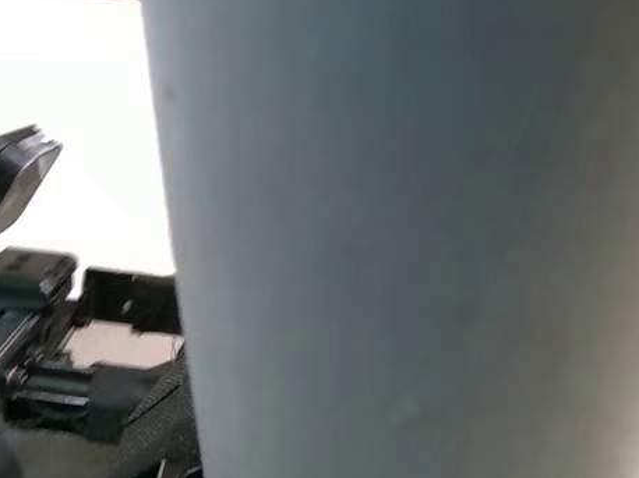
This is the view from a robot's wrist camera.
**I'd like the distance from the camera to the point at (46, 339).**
21.5 centimetres.

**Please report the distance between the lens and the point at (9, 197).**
18.6 centimetres.

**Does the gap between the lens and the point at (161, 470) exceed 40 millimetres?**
Yes.

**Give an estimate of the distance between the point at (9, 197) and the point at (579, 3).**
19.3 centimetres.

